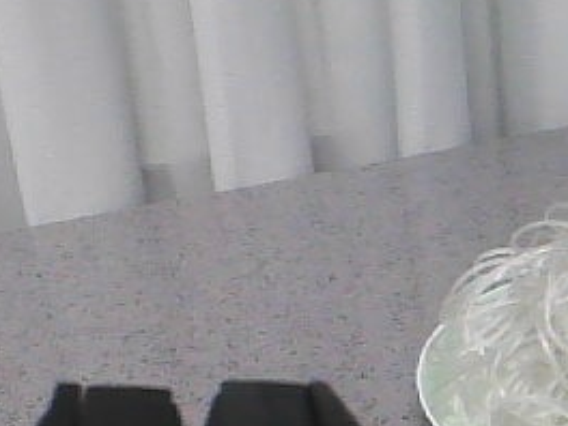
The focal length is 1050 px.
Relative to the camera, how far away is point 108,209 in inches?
28.64

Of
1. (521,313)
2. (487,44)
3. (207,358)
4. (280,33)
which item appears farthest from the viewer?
(487,44)

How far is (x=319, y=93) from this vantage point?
2.462 feet

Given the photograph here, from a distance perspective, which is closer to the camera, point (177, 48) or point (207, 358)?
point (207, 358)

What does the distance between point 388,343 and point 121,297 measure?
0.166m

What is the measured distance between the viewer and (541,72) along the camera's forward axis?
0.745m

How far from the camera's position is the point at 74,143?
708mm

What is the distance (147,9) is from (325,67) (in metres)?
0.131

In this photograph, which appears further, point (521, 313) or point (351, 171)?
point (351, 171)

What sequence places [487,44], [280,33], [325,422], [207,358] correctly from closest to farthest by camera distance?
[325,422] → [207,358] → [280,33] → [487,44]

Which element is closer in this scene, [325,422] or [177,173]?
[325,422]

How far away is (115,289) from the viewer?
0.607 m

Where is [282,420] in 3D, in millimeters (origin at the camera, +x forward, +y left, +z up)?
(108, 0, -21)

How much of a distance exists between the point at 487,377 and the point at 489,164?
0.333 metres

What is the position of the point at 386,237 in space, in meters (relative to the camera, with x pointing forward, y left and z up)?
(0.622, -0.059, -0.014)

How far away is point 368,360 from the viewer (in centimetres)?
49.7

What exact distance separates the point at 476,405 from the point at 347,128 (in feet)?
1.242

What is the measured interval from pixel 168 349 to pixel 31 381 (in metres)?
0.071

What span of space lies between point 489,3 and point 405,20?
75mm

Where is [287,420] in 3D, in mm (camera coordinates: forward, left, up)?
(108, 0, -21)

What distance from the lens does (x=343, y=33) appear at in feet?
2.387

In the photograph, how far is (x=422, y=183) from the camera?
69.2 centimetres

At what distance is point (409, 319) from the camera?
52.9 centimetres
